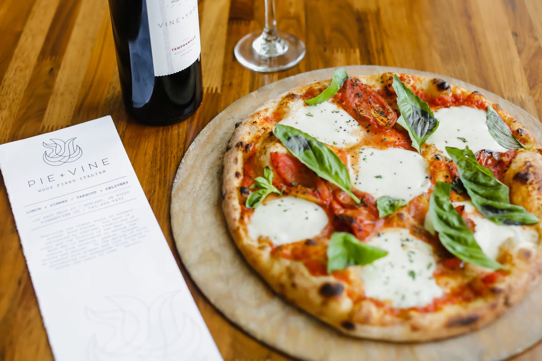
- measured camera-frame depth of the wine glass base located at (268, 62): 81.4 cm
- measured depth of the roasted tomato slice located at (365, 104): 70.6 cm
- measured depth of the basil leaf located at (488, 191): 62.7 cm
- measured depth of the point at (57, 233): 63.6 cm
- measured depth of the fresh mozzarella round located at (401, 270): 58.1 cm
